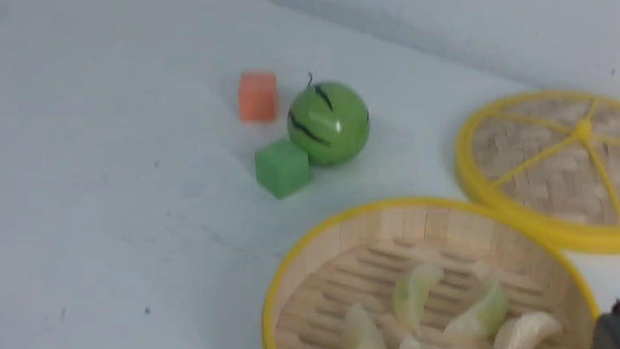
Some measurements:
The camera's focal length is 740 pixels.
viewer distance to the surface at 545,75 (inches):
32.0
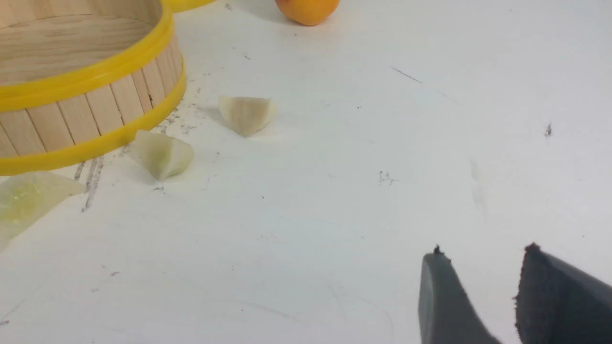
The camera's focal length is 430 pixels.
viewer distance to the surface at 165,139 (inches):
12.5
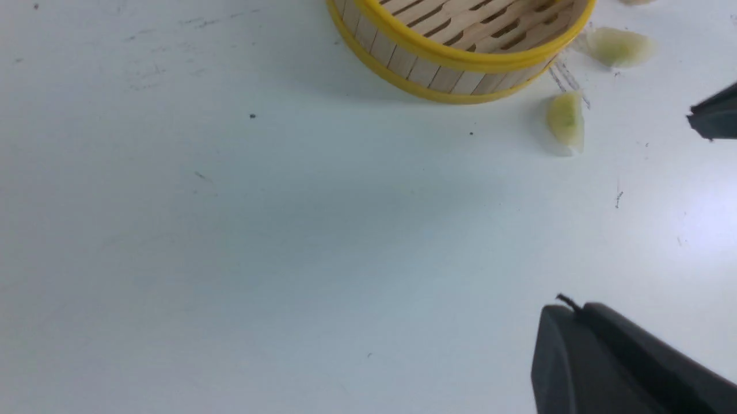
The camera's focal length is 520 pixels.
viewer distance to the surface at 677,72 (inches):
19.3
